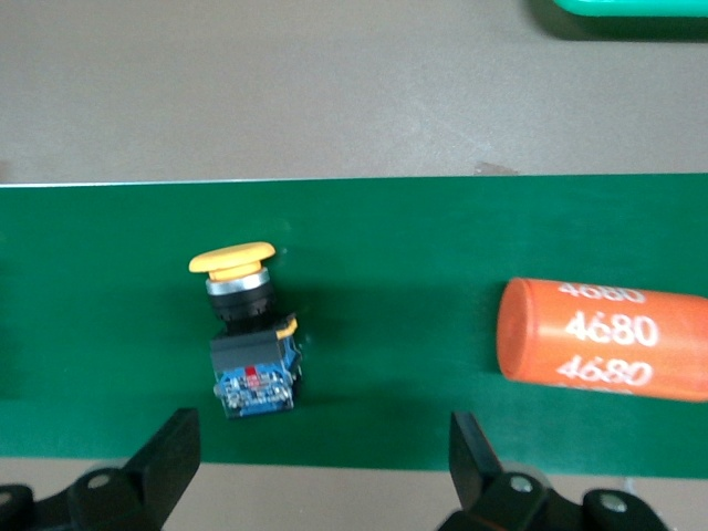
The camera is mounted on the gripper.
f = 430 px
From the camera's view, the orange cylinder is located, with respect to the hand, on the right.
In image coordinates, the gripper lies on the following side of the yellow-capped button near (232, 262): right.
